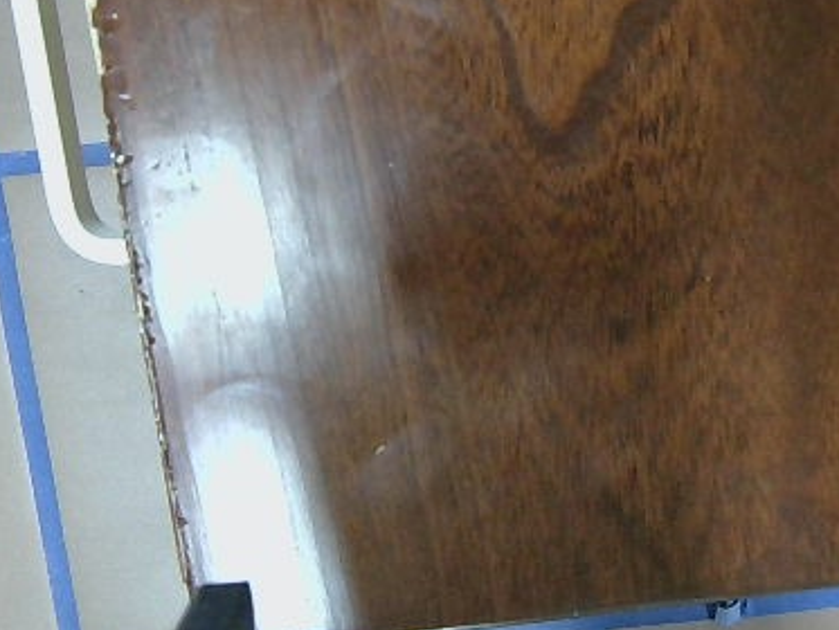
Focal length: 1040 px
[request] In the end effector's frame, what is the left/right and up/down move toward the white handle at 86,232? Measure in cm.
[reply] left by 12.5cm / up by 4.0cm
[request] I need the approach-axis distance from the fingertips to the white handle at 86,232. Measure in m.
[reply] 0.137m
